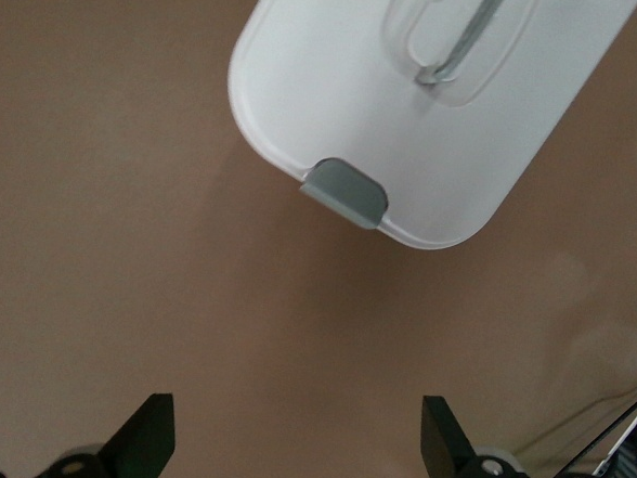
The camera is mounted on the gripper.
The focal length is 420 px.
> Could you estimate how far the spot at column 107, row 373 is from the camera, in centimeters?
40.8 cm
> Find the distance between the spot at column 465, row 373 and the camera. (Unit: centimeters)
49.3 cm
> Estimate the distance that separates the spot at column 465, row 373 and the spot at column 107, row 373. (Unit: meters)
0.391 m
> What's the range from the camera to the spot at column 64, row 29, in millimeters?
330 mm
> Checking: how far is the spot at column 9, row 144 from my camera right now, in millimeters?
342 mm
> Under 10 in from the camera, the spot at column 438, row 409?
yes
